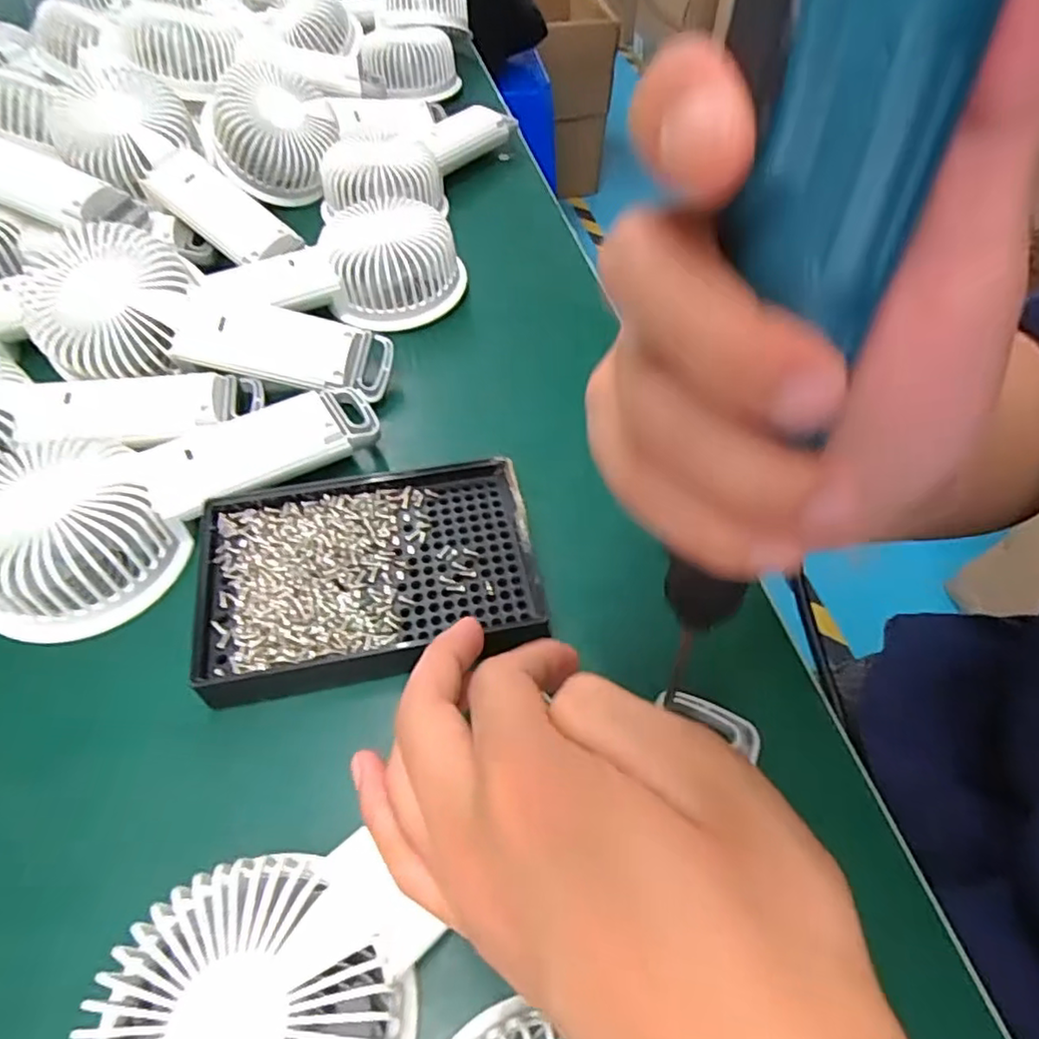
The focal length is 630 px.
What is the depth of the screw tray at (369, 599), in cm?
27.5
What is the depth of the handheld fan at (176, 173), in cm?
39.8
